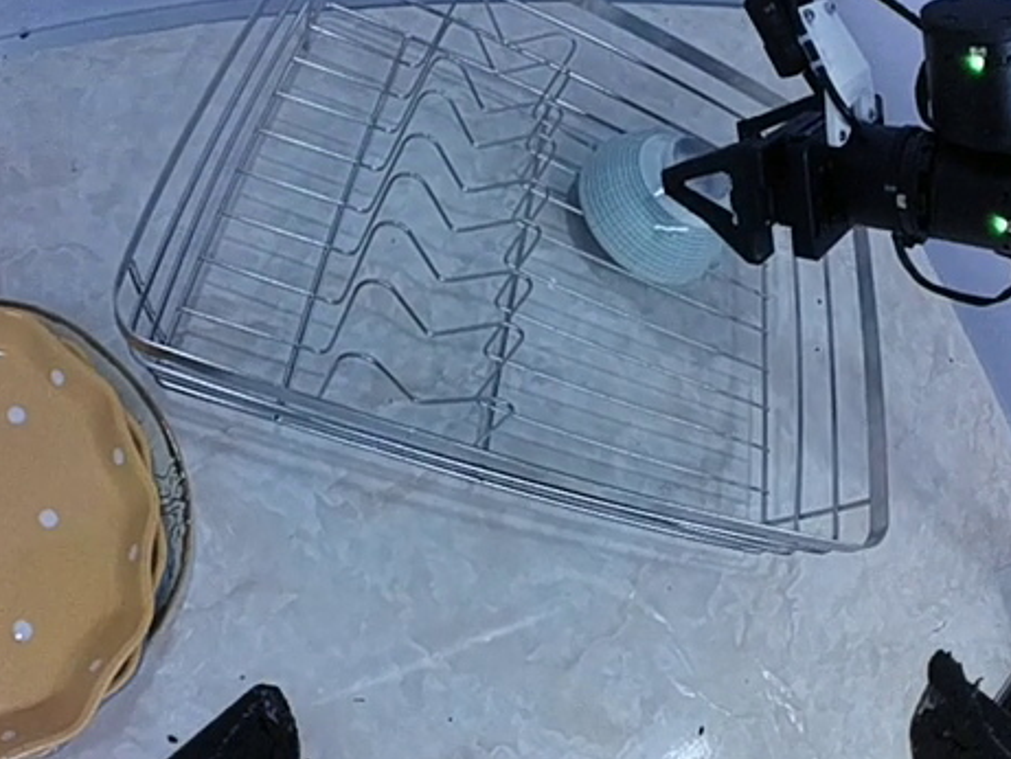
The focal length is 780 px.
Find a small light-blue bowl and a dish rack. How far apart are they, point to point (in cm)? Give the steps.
Small light-blue bowl: at (648, 233), depth ≈ 47.4 cm
Dish rack: at (365, 264), depth ≈ 43.1 cm
Difference in the image plane ≈ 16.6 cm
Depth difference = 47.4 - 43.1 = 4.3 cm
Distance = √(difference in the image plane² + depth difference²) = √(16.6² + 4.3²) = 17.1 cm
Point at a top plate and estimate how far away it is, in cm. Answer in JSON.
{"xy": [25, 496], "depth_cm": 24.7}
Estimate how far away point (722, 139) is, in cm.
64.4
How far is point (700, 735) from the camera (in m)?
0.421
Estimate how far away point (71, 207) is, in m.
0.350
